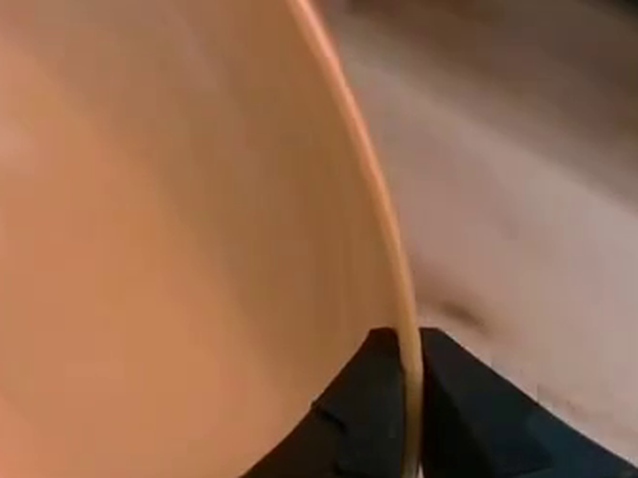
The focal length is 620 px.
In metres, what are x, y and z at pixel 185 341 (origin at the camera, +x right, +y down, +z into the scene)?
(-0.031, 0.024, 0.146)

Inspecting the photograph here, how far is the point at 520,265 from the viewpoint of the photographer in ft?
0.59

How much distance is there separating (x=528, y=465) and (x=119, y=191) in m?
0.11

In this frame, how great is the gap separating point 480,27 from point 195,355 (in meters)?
0.12

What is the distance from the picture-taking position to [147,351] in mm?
150

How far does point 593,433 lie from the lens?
0.18m

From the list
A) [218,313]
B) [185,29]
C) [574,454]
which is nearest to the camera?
[574,454]

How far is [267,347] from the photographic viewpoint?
13.5cm

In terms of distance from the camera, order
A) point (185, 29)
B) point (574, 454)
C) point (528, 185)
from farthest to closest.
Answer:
1. point (528, 185)
2. point (185, 29)
3. point (574, 454)

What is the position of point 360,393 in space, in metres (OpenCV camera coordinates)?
(0.005, 0.020, 0.078)

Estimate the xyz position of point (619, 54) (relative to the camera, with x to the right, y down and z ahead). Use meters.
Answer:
(0.079, -0.049, 0.158)

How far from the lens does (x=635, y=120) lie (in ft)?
0.52

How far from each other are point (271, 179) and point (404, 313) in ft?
0.14

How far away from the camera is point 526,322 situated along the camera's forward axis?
0.18m

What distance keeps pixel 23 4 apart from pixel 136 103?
32 millimetres

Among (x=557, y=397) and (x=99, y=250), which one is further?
(x=557, y=397)

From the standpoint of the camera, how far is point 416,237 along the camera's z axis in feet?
0.63

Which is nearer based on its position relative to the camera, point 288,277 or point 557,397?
point 288,277

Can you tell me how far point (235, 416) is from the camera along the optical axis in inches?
5.56

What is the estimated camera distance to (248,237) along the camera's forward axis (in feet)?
0.43

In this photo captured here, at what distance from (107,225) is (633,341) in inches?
5.67

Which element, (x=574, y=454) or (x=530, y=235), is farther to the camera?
(x=530, y=235)

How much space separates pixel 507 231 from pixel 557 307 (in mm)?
27
